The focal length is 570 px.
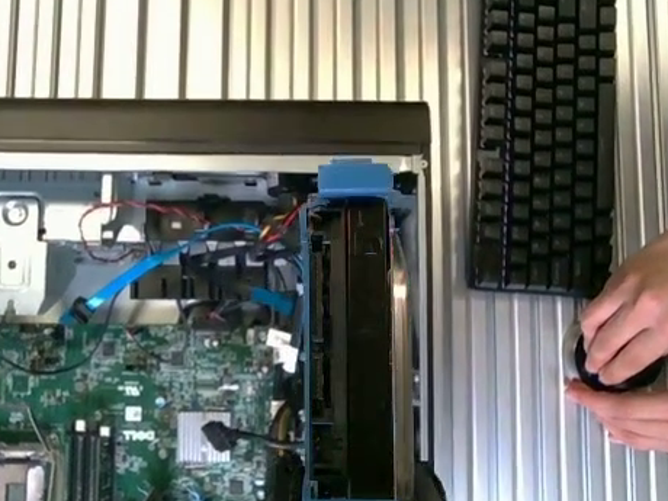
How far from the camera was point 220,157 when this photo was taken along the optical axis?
349 mm

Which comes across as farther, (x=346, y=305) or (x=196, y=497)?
(x=196, y=497)

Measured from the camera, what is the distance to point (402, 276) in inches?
4.97

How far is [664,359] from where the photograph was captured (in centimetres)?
49.7

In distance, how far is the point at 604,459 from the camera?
519 mm

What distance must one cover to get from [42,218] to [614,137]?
478 millimetres

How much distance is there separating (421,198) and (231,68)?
0.271 meters

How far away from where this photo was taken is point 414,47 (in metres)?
0.546

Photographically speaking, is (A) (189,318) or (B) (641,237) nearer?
(A) (189,318)

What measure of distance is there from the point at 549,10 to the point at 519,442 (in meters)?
0.387

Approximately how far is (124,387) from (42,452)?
8.5 centimetres

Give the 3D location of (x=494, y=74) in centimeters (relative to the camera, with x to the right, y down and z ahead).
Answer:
(14.1, -15.4, 51.2)

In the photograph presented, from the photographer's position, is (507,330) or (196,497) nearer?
(196,497)

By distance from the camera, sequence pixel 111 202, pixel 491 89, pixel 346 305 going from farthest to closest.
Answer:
pixel 491 89, pixel 111 202, pixel 346 305

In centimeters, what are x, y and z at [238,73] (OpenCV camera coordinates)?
(-8.9, -16.5, 53.3)

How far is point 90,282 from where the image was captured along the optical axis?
0.481 m

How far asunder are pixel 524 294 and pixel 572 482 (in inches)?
6.82

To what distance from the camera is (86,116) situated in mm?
346

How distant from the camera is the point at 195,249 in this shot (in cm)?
41.0

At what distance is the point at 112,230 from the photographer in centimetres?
36.0

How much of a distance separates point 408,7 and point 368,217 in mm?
480

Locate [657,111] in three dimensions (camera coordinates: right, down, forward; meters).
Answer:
(0.306, -0.132, 0.557)

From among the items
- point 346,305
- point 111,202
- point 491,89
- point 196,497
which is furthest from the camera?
point 491,89
